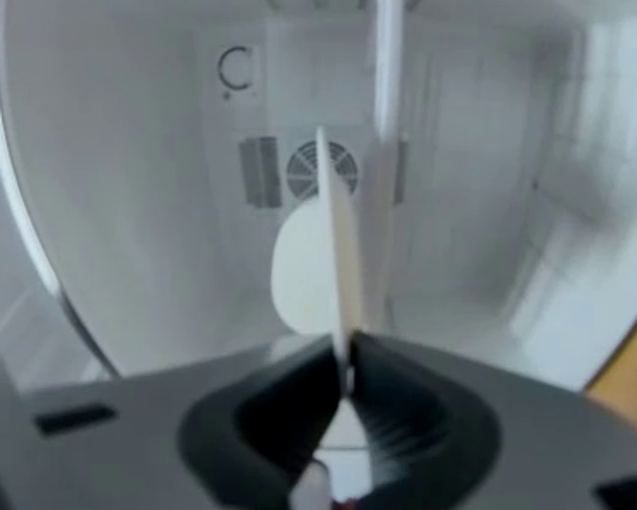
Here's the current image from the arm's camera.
Input: Quick one: depth of the point at <203, 36> (mm)? Leave out the unit.
Output: 204
Input: How do the point at <203, 213> and the point at <479, 21> compare, which is closer to the camera?
Output: point at <479, 21>
Input: Using depth, how far is the point at <514, 194> from the point at <203, 213> (mm)? Leave out the unit.
Output: 383
Input: Which is the more faraway one, the point at <514, 194> or the point at <454, 253>?
Output: point at <454, 253>
Input: How far off is the point at <481, 148> from whoever took this picture (mm)? Leave out the unit.
Output: 243
Input: I need to know if the point at <215, 139> is closer than 200 millimeters to the camera.
Output: No.
